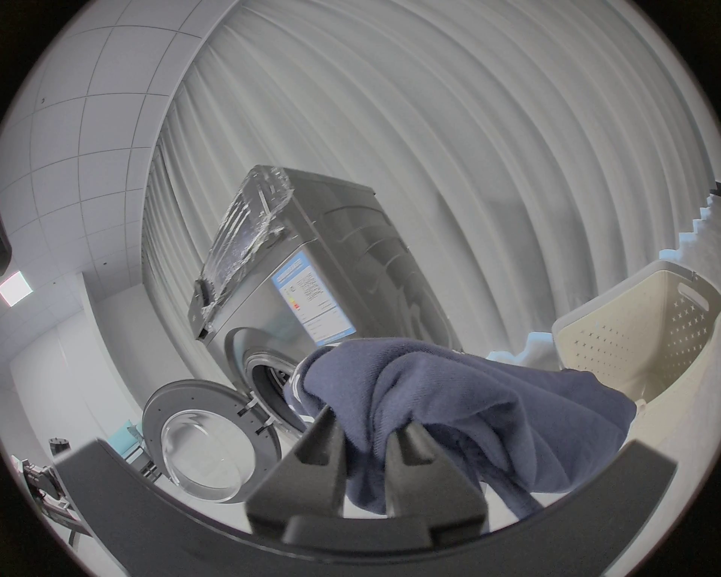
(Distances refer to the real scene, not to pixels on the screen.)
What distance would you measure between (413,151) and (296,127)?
545 millimetres

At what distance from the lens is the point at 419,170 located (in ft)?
1.949

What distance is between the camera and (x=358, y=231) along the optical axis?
0.324 m

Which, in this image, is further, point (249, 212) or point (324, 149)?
point (324, 149)

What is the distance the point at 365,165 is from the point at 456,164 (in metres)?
0.332

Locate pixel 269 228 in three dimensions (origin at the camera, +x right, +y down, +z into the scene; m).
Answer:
(-0.103, -0.066, 0.200)

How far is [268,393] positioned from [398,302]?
455 mm

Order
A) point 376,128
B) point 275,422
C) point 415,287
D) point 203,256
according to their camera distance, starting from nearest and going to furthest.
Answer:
1. point 415,287
2. point 275,422
3. point 376,128
4. point 203,256

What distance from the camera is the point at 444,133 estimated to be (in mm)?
540

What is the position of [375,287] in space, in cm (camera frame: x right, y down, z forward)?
(2.0, 0.0, 28.0)

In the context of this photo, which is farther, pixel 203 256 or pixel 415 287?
pixel 203 256

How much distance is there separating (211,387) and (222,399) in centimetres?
4.3

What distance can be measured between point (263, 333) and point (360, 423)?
0.302 metres

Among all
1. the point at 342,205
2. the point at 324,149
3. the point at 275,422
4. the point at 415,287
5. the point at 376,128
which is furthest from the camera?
the point at 324,149

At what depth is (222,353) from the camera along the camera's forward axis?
1.445 ft

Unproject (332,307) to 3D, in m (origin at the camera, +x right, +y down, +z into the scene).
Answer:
(-0.033, 0.022, 0.220)

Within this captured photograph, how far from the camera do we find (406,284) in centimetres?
39.5

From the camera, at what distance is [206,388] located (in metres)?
0.416

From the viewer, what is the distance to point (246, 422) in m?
0.441

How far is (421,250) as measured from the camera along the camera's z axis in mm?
712

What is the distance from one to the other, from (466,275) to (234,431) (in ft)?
3.054

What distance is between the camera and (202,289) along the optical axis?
0.327m

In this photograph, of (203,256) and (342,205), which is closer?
(342,205)
